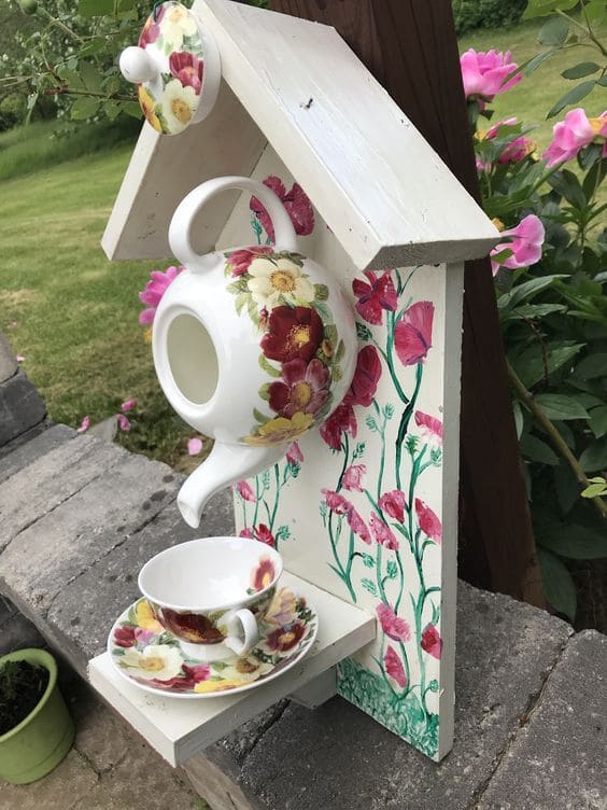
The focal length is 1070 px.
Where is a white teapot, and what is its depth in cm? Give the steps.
Pixel: (249, 345)
Edges: (194, 526), (252, 180)
Size in pixels = √((252 − 194)² + (526 − 180)²) = 351 px
Real size ≈ 22.1 cm
Distance = focal length × real size / size in pixels = 1070 × 22.1 / 351 = 67.4 cm
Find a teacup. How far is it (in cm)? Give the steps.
Pixel: (212, 594)
Edges: (150, 605), (278, 580)
Size in pixels = √((278 − 150)² + (605 − 580)²) = 130 px
Real size ≈ 9.1 cm
Distance = focal length × real size / size in pixels = 1070 × 9.1 / 130 = 74.9 cm
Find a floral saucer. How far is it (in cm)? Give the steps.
Pixel: (213, 678)
Edges: (112, 662), (314, 637)
Size in pixels = √((314 − 112)² + (662 − 637)²) = 204 px
Real size ≈ 13.7 cm
Distance = focal length × real size / size in pixels = 1070 × 13.7 / 204 = 71.9 cm
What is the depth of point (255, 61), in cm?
62.9
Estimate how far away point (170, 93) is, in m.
0.653
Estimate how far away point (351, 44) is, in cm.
69.8
